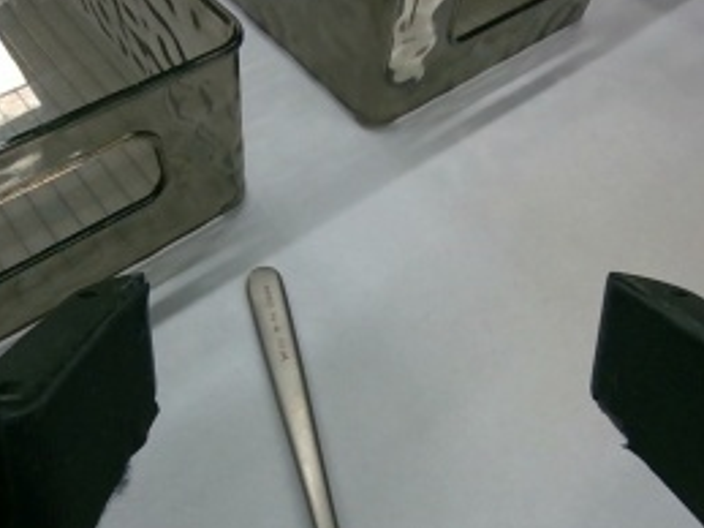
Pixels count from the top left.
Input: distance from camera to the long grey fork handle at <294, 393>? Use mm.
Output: 190 millimeters
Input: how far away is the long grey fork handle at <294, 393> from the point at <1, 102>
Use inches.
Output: 7.0 inches
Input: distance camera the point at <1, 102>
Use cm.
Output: 24.3 centimeters
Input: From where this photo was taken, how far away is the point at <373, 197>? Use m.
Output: 0.237 meters
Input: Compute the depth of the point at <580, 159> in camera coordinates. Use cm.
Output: 25.9 centimeters
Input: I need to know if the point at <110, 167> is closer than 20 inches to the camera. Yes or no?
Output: Yes
